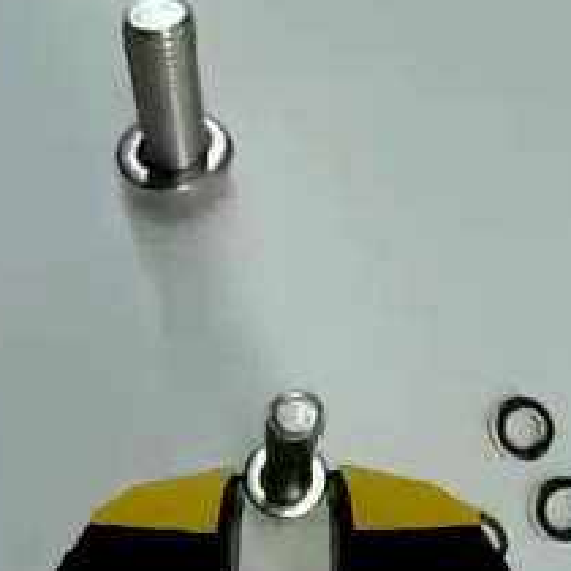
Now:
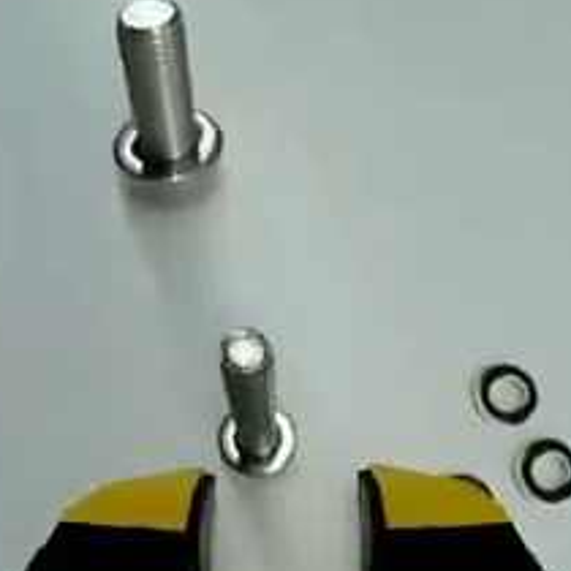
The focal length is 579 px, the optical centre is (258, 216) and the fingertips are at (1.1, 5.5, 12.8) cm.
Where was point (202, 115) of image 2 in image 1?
[212, 121]
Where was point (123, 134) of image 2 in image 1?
[128, 138]
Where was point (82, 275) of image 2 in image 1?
[83, 286]
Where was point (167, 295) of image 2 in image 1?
[171, 308]
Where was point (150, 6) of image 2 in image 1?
[160, 6]
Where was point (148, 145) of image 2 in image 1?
[154, 152]
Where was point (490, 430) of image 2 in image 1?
[505, 465]
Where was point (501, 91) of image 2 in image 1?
[519, 99]
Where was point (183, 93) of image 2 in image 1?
[192, 98]
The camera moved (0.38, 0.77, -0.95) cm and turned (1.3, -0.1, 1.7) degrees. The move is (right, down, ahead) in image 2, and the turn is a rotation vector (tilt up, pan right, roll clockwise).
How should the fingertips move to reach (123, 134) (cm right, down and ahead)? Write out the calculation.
In image 1: (128, 138)
Lens distortion: small
Corrected for the turn = (128, 138) rotated by (-1.3, 0.1, -1.7) degrees = (127, 155)
Disparity in y = 155 - 134 = 21 px
Pixels from centre = 155 - 216 = -61 px
Depth = (focal length * move down - pixels from centre * move ahead) / disparity = (579 * 0.77 - (-61) * (-0.95)) / 21 = (445.83 - 57.95) / 21 = 387.88 / 21 = 18.5 cm
Right of the camera = (x - centre x) * depth / focal length = (123 - 258) * 18.5 / 579 = -4.3 cm
Down from the camera = (y - centre y) * depth / focal length = (134 - 216) * 18.5 / 579 = -2.6 cm
Offset = (right, down, depth) - fingertips = (-4.3, -2.6, 18.5) - (1.1, 5.5, 12.8) = (-5.4, -8.1, 5.7) cm
Would the fingertips close on that exact spot? no
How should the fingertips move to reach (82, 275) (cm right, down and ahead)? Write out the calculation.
In image 1: (83, 286)
Lens distortion: small
Corrected for the turn = (83, 286) rotated by (-1.3, 0.1, -1.7) degrees = (86, 304)
Disparity in y = 304 - 275 = 29 px
Pixels from centre = 304 - 216 = 88 px
Depth = (focal length * move down - pixels from centre * move ahead) / disparity = (579 * 0.77 - 88 * (-0.95)) / 29 = (445.83 - (-83.6)) / 29 = 529.43 / 29 = 18.3 cm
Right of the camera ≈ -5.8 cm
Down from the camera ≈ 1.9 cm
Offset = (right, down, depth) - fingertips = (-5.8, 1.9, 18.3) - (1.1, 5.5, 12.8) = (-6.9, -3.6, 5.5) cm
Would the fingertips close on that exact spot? no
